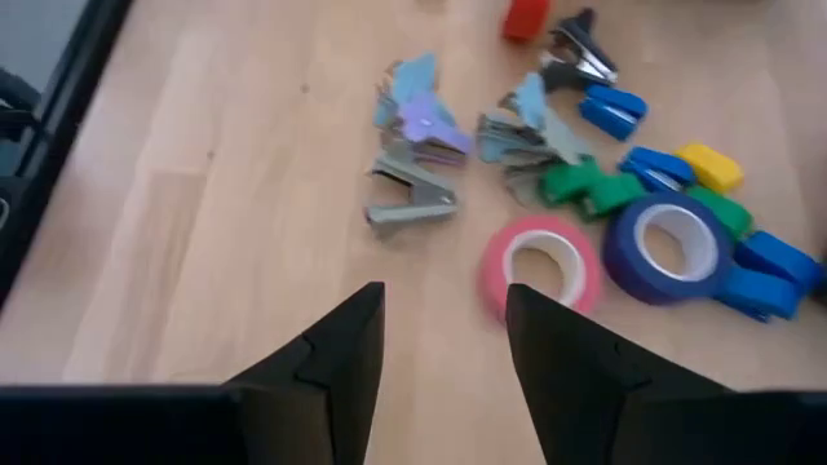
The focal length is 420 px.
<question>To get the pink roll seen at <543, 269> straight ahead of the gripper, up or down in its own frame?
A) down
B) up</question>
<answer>A</answer>
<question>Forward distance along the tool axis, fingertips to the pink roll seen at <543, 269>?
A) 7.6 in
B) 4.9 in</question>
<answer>B</answer>
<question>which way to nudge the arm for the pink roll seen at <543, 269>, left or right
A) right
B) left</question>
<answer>A</answer>
